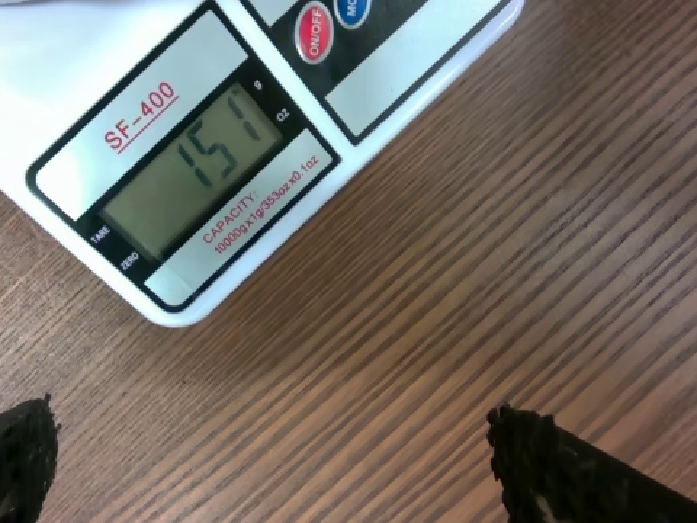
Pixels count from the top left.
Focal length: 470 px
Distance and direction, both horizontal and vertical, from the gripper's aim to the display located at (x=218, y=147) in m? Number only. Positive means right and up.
(-0.018, +0.043)
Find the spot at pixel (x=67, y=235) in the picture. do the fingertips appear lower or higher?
lower
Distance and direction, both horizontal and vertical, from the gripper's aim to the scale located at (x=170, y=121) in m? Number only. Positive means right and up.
(-0.030, +0.051)
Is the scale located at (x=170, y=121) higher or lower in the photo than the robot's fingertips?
higher
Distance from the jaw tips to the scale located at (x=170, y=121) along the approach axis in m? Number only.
0.058
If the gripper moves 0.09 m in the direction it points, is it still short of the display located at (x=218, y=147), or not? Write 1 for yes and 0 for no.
0
